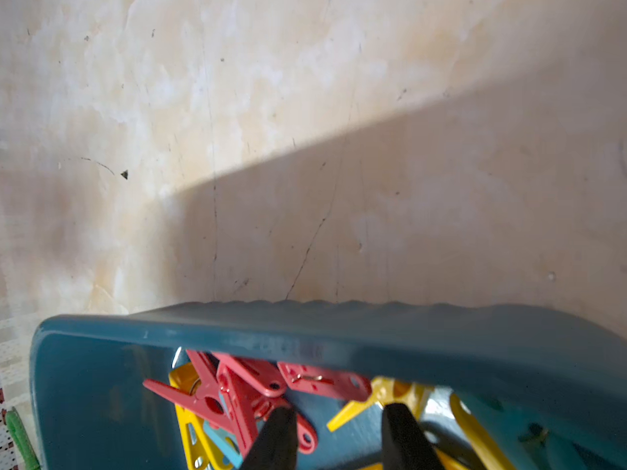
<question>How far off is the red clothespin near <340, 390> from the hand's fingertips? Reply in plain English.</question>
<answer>The red clothespin near <340, 390> is located 2.7 centimeters from the end effector's fingertips.</answer>
